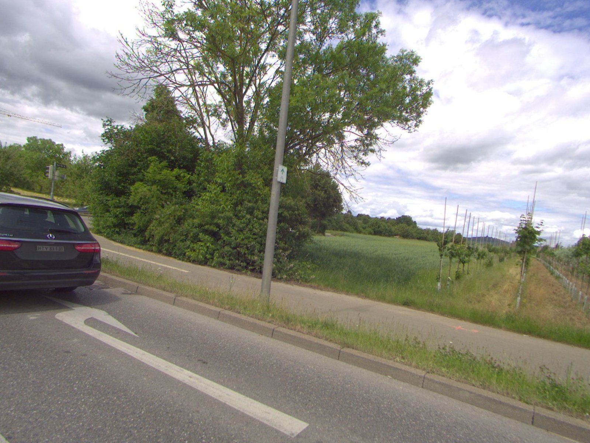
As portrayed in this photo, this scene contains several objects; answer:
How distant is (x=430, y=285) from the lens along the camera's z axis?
1445 centimetres

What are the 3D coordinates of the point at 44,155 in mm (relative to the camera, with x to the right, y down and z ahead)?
(-41457, -10440, 60580)

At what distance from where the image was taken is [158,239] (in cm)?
1364

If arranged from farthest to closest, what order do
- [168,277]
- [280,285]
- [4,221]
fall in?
[280,285] > [168,277] > [4,221]

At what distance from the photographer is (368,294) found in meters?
11.9

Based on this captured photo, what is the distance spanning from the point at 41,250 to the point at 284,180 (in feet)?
13.0

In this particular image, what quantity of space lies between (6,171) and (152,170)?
1543 inches

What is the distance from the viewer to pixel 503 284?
78.4 ft

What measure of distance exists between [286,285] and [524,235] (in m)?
8.73

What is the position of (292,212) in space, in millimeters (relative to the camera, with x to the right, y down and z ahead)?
(-93, -300, 13499)

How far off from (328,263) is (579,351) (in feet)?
34.8

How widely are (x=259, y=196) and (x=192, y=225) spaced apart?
111 inches

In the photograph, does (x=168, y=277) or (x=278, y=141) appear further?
(x=168, y=277)

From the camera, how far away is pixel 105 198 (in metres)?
17.2

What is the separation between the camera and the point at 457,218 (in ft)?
49.6

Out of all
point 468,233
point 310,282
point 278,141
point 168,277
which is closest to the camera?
point 278,141

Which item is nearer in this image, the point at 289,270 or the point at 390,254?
the point at 289,270

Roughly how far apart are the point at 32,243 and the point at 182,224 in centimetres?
989

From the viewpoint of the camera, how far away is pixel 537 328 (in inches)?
378

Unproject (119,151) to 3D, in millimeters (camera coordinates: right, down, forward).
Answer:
(-8046, -3059, 16817)

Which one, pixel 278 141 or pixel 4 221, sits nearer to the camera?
pixel 4 221

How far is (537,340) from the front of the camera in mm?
8923

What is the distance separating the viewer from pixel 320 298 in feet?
34.8
